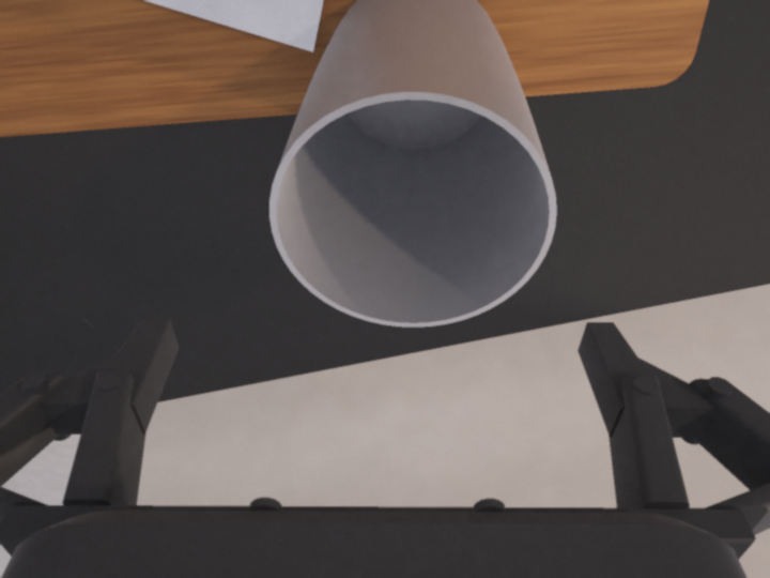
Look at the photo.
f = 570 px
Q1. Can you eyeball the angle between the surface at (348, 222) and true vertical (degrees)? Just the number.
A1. 1

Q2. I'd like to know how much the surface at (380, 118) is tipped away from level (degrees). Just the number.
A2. 0

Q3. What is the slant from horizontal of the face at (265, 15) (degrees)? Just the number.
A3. 0

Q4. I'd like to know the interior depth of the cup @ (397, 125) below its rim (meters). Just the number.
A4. 0.135

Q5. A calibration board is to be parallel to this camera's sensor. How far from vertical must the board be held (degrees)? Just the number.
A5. 47

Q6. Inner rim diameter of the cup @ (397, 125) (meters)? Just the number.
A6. 0.094

